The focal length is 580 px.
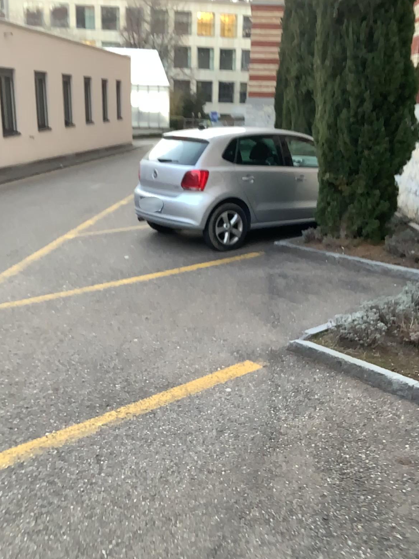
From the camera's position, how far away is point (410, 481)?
8.36ft

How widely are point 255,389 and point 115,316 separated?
159 centimetres

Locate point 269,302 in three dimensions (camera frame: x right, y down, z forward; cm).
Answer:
(51, 20, 489)

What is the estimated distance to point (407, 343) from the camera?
387cm

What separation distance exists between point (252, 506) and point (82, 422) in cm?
101

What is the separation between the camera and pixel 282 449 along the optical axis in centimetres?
281

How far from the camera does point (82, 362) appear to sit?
3740 mm

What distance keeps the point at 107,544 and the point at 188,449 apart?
72 centimetres

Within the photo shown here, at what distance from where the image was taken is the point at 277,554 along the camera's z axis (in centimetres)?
214

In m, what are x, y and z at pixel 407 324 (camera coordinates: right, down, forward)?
(1.36, 0.31, 3.97)

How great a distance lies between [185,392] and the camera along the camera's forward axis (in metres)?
3.36

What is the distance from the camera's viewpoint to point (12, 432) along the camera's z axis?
2.92 meters

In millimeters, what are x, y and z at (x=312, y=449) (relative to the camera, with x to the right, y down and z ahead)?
(504, 829, 2809)

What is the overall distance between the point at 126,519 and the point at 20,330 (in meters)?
2.30

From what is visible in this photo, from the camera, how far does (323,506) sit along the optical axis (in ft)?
7.87

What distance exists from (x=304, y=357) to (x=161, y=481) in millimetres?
1590

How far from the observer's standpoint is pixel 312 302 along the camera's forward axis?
16.0ft

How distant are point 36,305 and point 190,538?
2.99 metres
